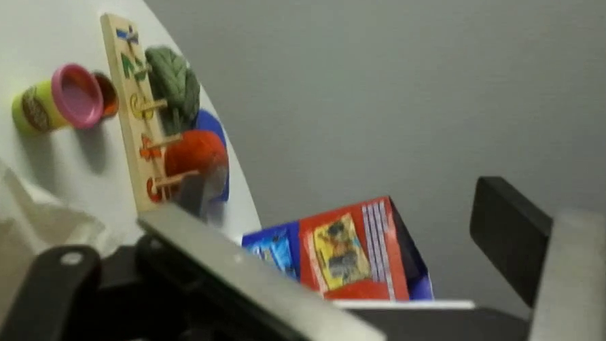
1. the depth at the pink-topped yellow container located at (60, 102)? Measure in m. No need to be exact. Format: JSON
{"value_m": 0.39}
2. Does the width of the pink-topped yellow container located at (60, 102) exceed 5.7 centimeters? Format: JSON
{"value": false}
